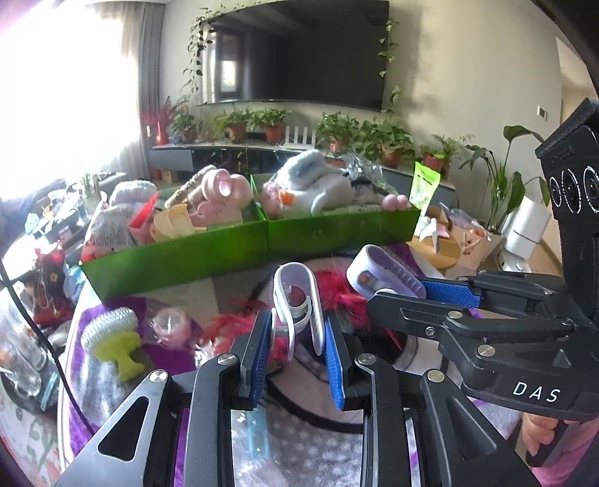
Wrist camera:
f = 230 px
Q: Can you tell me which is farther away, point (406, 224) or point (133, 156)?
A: point (133, 156)
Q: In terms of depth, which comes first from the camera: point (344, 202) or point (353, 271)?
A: point (353, 271)
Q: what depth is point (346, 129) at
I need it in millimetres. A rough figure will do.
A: 1282
